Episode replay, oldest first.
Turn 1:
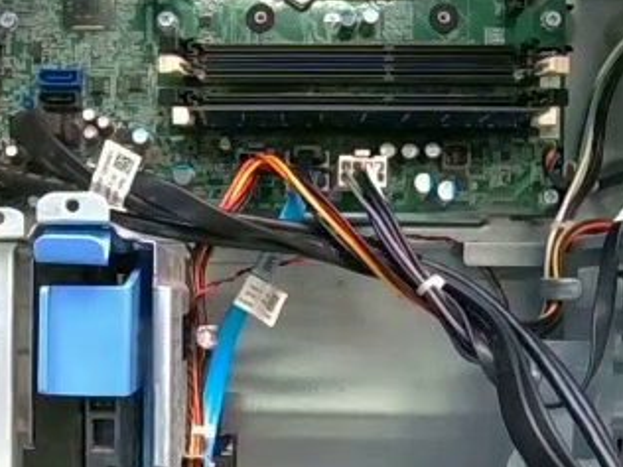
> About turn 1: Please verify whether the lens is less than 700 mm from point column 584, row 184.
yes
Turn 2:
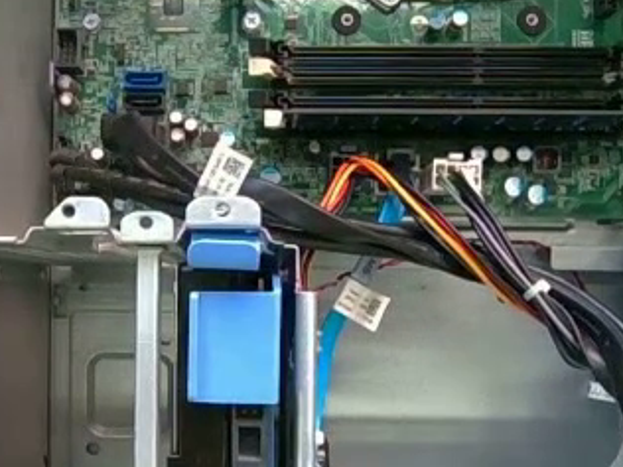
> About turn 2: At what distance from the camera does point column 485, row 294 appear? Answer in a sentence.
I'd say 343 mm.
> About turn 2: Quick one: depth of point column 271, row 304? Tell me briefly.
Roughly 180 mm.
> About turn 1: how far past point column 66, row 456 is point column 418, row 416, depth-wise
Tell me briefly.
Just about 159 mm.
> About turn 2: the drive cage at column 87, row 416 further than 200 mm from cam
yes
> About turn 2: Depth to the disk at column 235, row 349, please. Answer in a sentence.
The disk at column 235, row 349 sits about 178 mm away.
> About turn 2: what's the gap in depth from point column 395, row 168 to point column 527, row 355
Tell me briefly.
by 51 mm
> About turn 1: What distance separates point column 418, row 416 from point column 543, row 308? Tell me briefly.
About 69 mm, straight-line.
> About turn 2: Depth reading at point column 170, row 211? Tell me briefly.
Somewhere near 264 mm.
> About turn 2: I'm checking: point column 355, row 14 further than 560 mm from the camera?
no
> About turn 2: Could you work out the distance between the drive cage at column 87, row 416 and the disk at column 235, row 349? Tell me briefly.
Best guess: 171 mm.
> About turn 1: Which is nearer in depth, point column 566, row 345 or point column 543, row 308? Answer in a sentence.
Point column 566, row 345 sits closer.
